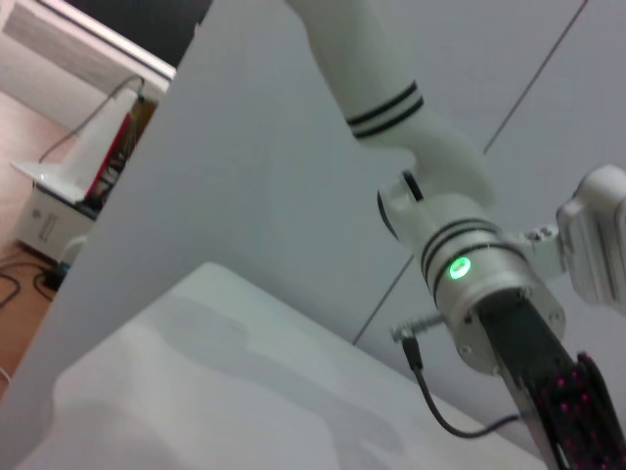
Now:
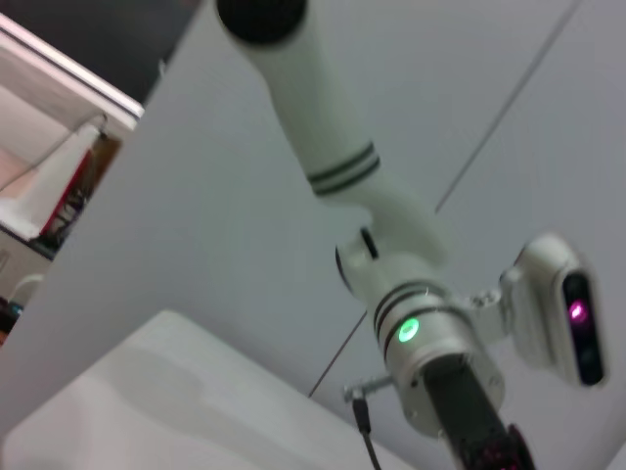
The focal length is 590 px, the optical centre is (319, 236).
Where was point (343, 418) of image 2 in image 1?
[390, 366]
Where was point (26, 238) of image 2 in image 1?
[72, 201]
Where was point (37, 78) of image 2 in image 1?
[74, 45]
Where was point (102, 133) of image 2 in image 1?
[140, 97]
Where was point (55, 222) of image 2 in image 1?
[99, 185]
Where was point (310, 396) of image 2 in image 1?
[355, 343]
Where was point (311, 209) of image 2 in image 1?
[349, 157]
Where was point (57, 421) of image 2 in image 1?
[105, 365]
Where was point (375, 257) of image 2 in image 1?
[419, 199]
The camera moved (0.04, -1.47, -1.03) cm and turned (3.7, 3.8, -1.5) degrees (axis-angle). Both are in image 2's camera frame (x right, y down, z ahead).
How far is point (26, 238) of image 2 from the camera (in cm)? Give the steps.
In image 1: (72, 201)
Lens distortion: small
Without the rotation = (72, 201) rotated by (-3.7, -3.8, 1.5) degrees = (26, 232)
Shift in y = 232 - 238 = -6 px, too small to triangulate
Depth ≈ 208.1 cm
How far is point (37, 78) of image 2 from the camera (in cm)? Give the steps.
In image 1: (74, 45)
Lens distortion: small
Without the rotation = (74, 45) rotated by (-3.7, -3.8, 1.5) degrees = (37, 74)
Shift in y = 74 - 78 = -4 px, too small to triangulate
Depth ≈ 405.1 cm
